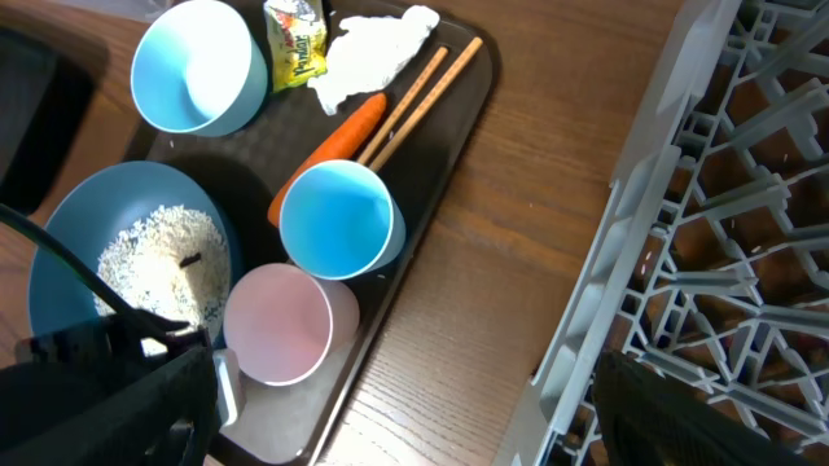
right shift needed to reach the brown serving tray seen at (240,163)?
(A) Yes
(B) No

B

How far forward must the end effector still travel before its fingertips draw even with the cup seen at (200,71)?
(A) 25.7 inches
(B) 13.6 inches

B

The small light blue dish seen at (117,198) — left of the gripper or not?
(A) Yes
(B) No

A

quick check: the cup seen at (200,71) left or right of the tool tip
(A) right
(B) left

B

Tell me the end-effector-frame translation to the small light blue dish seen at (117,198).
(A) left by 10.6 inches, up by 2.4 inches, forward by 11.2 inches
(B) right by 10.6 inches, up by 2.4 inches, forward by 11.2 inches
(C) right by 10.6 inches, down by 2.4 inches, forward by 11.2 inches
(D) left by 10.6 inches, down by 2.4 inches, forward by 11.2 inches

D

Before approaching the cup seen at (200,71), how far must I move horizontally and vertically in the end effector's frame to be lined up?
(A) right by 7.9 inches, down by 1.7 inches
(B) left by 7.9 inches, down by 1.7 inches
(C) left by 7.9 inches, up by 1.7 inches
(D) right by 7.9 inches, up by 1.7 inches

C

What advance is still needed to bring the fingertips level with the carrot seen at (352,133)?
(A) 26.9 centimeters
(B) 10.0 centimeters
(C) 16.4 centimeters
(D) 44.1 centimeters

A

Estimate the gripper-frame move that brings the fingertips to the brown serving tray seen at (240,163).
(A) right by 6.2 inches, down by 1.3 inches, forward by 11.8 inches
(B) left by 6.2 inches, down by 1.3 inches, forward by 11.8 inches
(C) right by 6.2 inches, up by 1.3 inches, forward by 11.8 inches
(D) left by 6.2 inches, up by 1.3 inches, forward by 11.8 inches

B

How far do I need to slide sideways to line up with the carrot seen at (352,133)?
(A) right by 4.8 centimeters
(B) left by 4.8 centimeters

B

